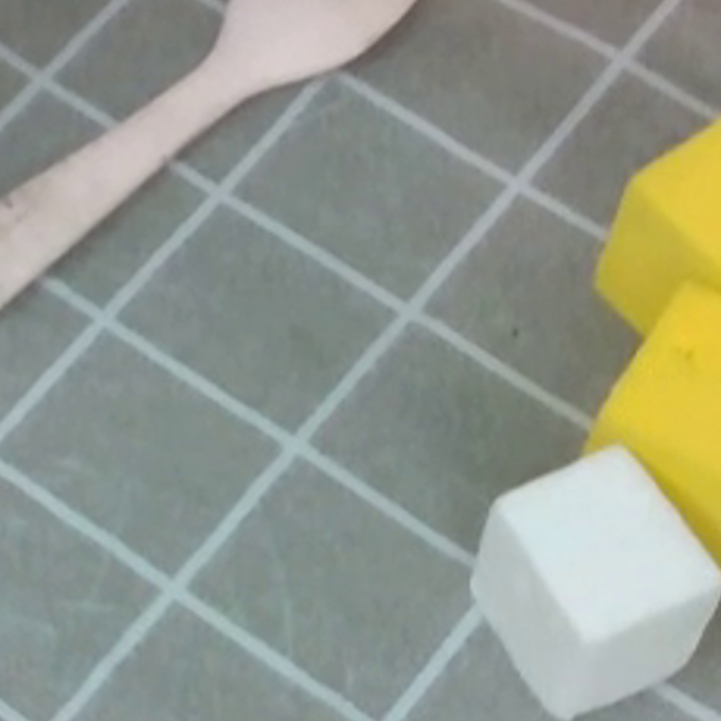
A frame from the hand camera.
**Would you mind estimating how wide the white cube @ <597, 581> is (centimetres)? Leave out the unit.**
4.1

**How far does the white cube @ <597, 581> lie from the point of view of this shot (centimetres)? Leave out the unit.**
33.2

